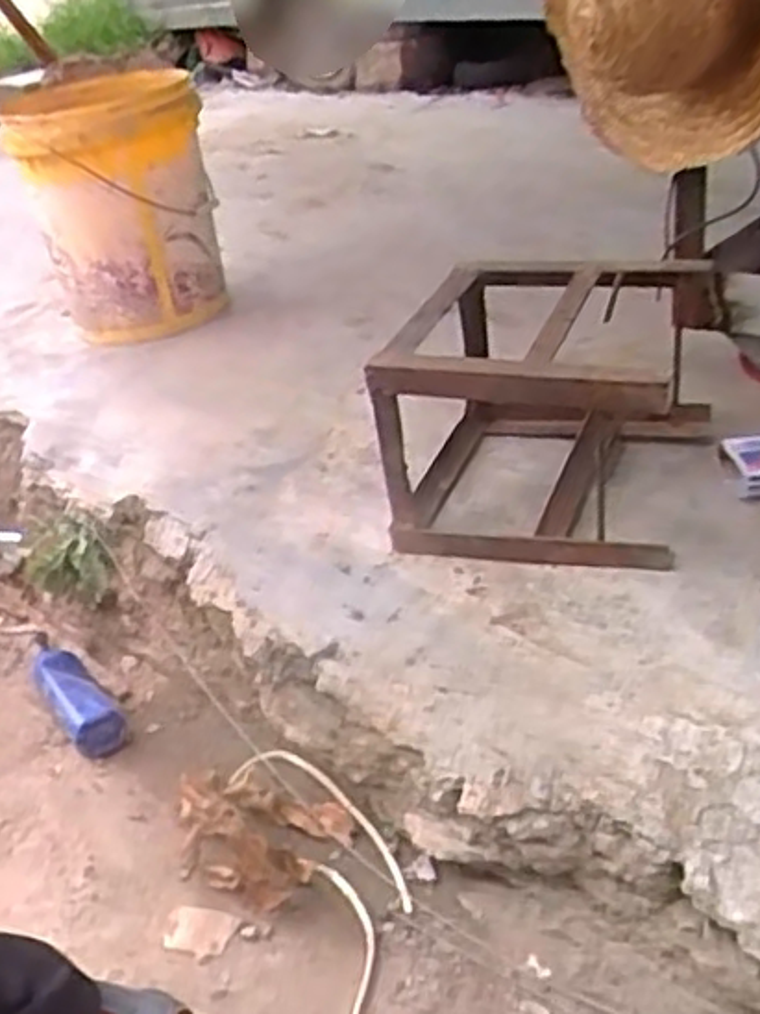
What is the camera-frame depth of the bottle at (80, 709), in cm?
124.6
